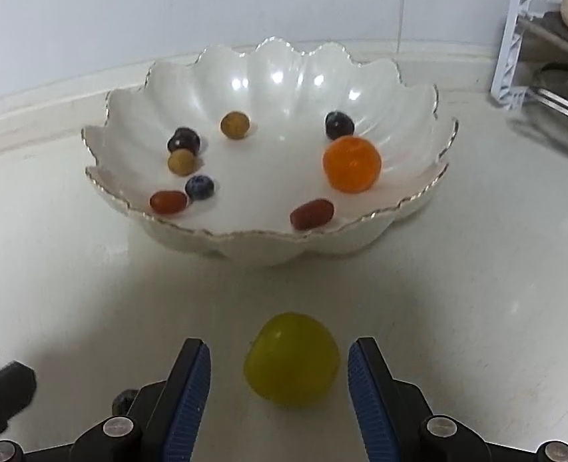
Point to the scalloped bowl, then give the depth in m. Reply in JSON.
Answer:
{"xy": [274, 239], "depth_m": 0.206}

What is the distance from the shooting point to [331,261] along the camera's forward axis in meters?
0.282

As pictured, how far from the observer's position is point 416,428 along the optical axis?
77 mm

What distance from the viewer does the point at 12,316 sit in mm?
248

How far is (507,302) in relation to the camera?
25.0 centimetres

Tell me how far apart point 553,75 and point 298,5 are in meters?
0.330

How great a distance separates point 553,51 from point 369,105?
0.295 m

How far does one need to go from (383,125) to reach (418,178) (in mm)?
98

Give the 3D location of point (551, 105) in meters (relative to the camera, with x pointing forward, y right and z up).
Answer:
(0.321, 0.256, 0.122)

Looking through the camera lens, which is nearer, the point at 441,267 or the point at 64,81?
the point at 441,267

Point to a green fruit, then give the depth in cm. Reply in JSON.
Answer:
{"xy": [291, 356], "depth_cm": 18.7}

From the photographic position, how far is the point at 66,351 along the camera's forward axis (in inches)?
9.11

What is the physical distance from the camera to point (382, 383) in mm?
94

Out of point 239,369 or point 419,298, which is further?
point 419,298

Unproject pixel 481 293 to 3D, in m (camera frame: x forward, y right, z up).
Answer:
(0.257, 0.135, -0.042)

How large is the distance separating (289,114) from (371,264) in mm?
193

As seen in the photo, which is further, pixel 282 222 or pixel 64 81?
pixel 64 81

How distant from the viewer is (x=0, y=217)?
0.326 meters

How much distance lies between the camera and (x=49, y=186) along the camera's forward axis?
1.165ft
